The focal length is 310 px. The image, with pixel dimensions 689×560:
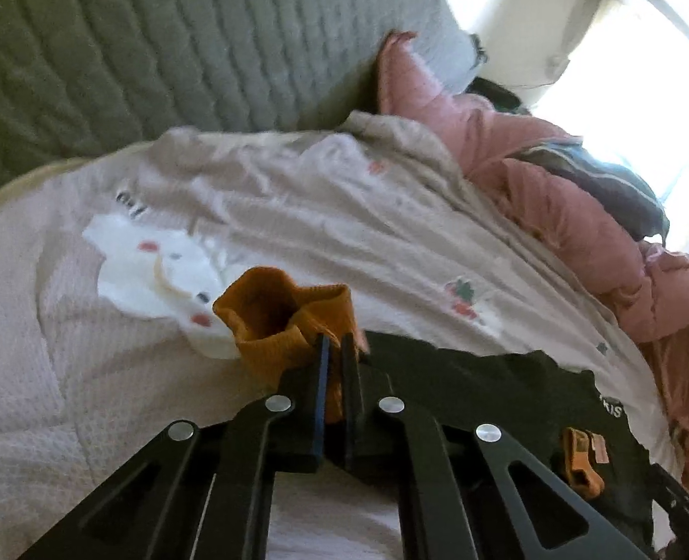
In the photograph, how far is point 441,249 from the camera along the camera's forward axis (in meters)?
0.37

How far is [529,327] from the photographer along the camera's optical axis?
0.37 metres

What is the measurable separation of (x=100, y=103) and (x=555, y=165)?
2.586 feet

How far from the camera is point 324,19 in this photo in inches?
14.40

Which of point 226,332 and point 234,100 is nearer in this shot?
point 226,332

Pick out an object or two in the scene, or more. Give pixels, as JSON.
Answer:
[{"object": "bright window", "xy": [636, 73]}]

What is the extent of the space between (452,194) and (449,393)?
1.330 ft

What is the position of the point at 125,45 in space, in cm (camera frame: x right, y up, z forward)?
(-19.9, 21.5, 17.0)

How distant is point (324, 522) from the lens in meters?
0.11

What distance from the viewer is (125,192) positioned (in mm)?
196

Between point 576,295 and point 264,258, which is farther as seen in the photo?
point 576,295

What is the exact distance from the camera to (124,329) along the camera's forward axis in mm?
126

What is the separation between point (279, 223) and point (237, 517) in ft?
0.79

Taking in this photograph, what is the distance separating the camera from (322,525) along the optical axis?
0.11 metres

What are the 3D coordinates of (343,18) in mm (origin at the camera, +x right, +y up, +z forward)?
(3, 445, 395)

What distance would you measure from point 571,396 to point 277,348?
37.9cm

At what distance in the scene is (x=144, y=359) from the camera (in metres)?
0.12

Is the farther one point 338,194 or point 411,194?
point 411,194
